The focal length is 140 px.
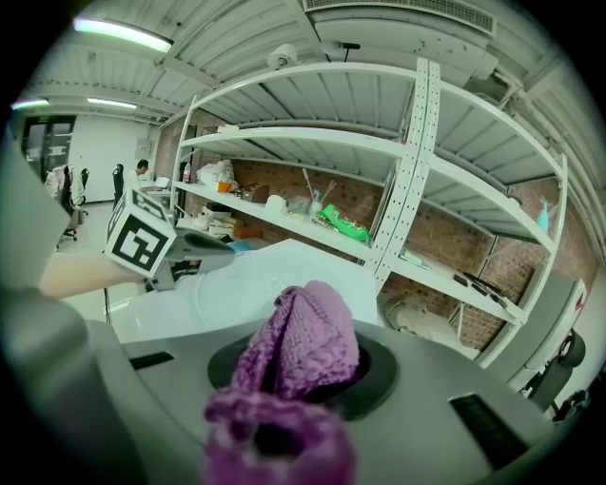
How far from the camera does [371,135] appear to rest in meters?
0.975

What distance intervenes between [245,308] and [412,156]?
2.188ft

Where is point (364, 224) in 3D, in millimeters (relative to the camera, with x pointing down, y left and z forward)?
(-146, -509, 1124)

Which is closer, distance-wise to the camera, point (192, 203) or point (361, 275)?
point (361, 275)

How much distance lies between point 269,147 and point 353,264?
3.468ft

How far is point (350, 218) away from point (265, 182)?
95.5cm

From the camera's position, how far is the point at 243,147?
103.9 cm

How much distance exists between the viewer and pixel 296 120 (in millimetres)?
1119

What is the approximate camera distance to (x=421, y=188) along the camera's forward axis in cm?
41.7

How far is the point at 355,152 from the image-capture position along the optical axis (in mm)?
651

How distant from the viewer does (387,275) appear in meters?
0.519

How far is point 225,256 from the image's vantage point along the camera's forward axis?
22.8 cm

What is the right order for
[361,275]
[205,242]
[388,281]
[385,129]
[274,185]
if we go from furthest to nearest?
[274,185], [388,281], [385,129], [361,275], [205,242]

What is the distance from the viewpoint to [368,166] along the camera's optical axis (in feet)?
2.563

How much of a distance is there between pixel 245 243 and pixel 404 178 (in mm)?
1127

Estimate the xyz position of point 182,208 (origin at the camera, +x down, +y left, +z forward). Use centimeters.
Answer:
(-53.7, 190.6, 185.6)

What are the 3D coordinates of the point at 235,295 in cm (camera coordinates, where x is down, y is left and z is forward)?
(7.7, 9.8, 19.1)

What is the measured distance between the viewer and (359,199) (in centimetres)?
110.9

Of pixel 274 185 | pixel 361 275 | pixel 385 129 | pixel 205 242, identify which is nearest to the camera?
pixel 205 242

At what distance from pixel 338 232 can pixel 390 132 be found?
0.965 meters

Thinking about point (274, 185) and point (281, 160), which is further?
point (274, 185)

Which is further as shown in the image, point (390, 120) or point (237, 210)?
point (237, 210)

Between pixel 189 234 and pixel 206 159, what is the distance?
248.9cm
